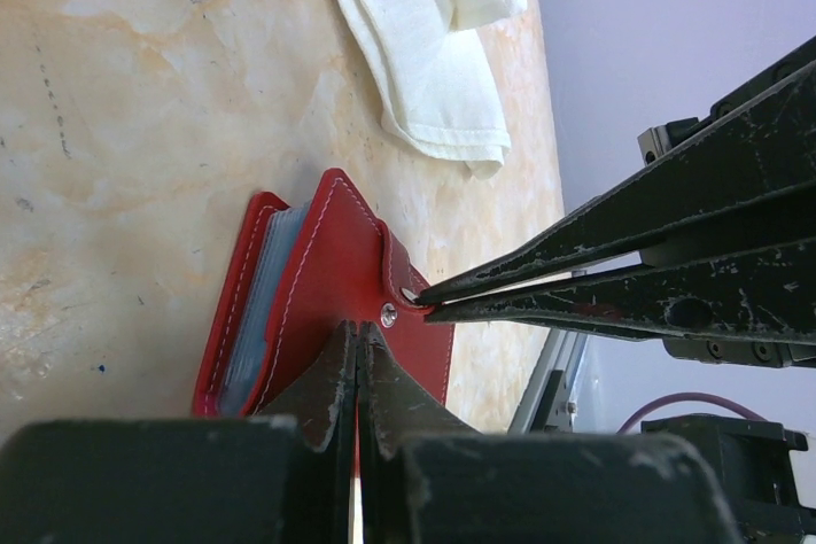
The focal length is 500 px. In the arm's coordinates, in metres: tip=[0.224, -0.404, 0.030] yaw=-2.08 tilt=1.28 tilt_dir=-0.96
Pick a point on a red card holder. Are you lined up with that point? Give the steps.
Red card holder: pixel (347, 277)
Spot straight below the gripper: (357, 333)
Error right in the picture: about -0.005 m
Error up in the picture: about 0.015 m
Picture right, in the arm's axes = (cos(yaw), sin(yaw)) = (cos(-2.08), sin(-2.08)) = (-0.487, -0.873)
Picture up, in the arm's axes = (-sin(yaw), cos(yaw)) = (0.873, -0.487)
Move = error right * picture right + error up * picture up = -0.005 * (-0.487, -0.873) + 0.015 * (0.873, -0.487) = (0.016, -0.003) m
Goal = tip + move = (0.224, -0.404) + (0.016, -0.003) = (0.240, -0.407) m
Distance to move = sqrt(0.016^2 + (-0.003)^2) = 0.016 m
Lined up (within 0.02 m)? 0.016 < 0.02, so yes
